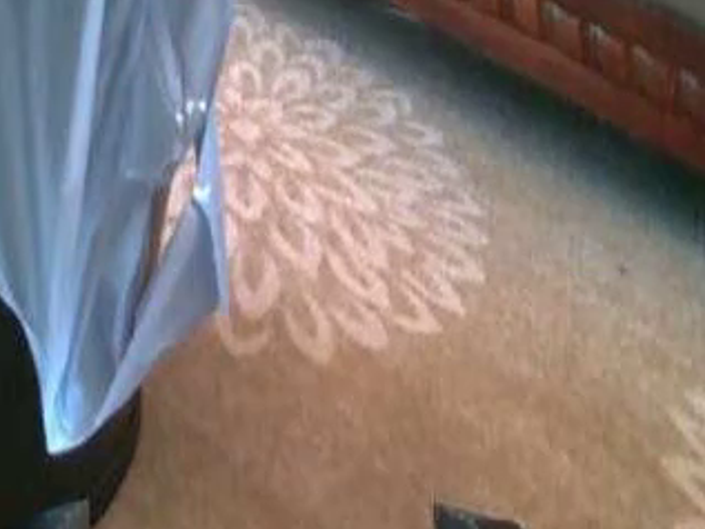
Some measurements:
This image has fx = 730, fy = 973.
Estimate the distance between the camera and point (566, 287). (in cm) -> 66.3 centimetres
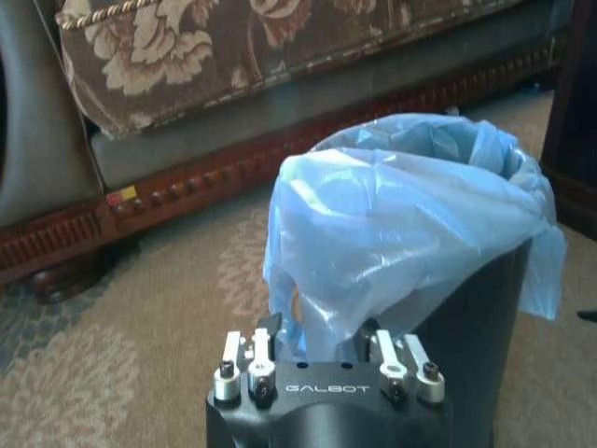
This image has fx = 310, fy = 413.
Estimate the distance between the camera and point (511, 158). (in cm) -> 27.4 centimetres
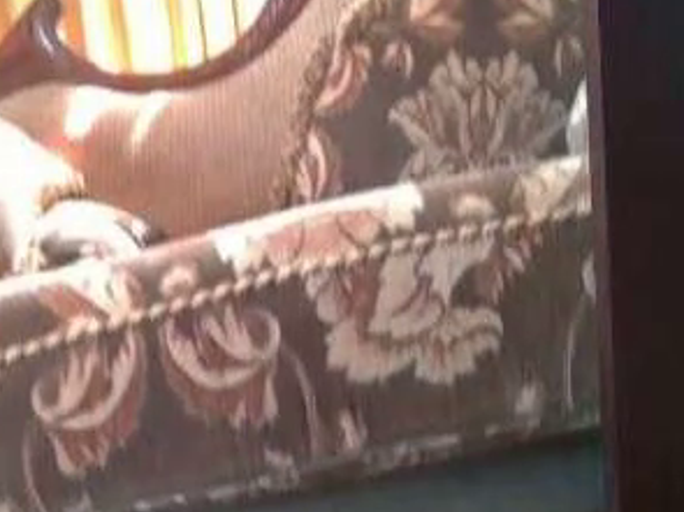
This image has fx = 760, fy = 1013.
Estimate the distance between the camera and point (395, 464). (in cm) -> 83.9 centimetres
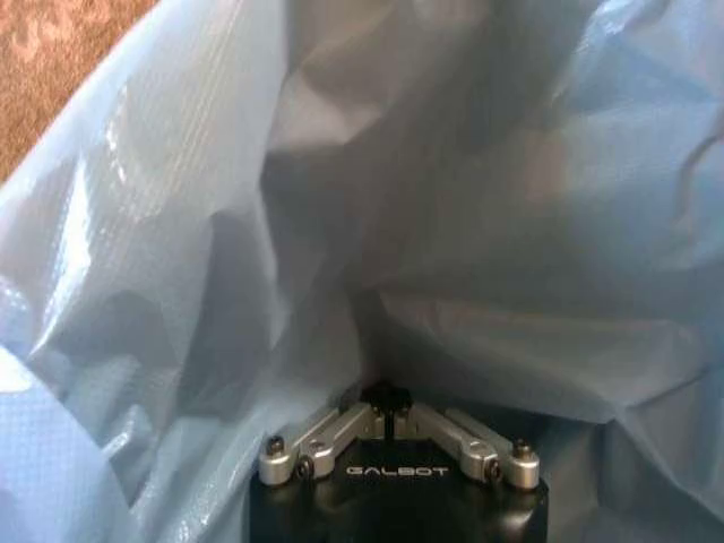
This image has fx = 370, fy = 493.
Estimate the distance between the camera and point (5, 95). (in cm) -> 34.2 centimetres
